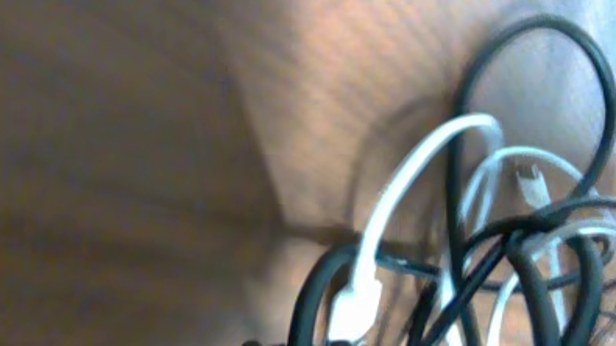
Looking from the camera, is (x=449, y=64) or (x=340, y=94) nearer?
(x=340, y=94)

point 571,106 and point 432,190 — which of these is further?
point 571,106

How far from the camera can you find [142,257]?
0.285 feet

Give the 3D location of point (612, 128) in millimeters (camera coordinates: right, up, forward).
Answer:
(181, 26, 305)

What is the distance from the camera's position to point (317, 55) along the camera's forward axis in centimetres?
10.9

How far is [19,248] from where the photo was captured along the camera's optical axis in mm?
71

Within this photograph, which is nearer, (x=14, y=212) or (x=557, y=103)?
(x=14, y=212)

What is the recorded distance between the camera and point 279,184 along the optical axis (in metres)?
0.109

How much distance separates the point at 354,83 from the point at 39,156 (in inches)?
2.85

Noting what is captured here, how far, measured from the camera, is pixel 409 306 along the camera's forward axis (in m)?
0.163

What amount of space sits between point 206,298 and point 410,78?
8.0 cm

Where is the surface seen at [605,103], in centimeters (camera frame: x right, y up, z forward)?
(17.3, 4.0, 29.7)

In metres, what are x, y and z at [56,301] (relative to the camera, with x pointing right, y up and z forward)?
(-0.039, -0.020, 0.077)

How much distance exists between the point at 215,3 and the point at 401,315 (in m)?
0.114

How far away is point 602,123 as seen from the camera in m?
0.303

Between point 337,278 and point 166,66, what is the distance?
0.238 feet

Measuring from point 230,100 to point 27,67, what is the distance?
36 millimetres

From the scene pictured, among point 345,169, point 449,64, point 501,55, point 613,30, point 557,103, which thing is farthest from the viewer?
point 613,30

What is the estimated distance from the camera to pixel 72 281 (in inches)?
3.07

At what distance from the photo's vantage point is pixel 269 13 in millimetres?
97

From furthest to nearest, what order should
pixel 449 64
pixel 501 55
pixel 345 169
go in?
pixel 501 55
pixel 449 64
pixel 345 169

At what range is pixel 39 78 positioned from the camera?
6.9cm

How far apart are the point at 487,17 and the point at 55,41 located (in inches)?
5.34
